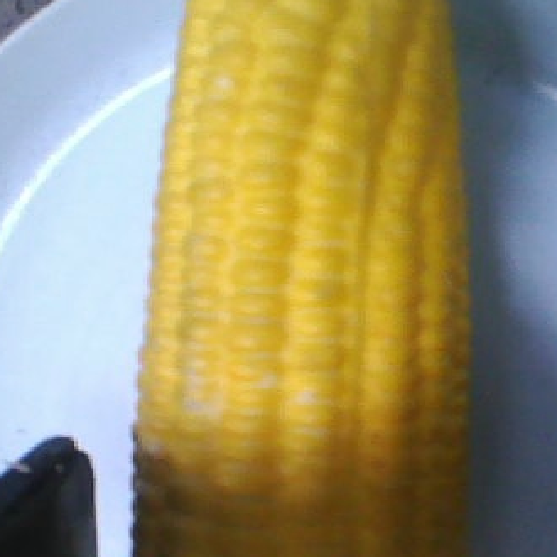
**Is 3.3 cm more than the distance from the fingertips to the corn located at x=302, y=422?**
Yes

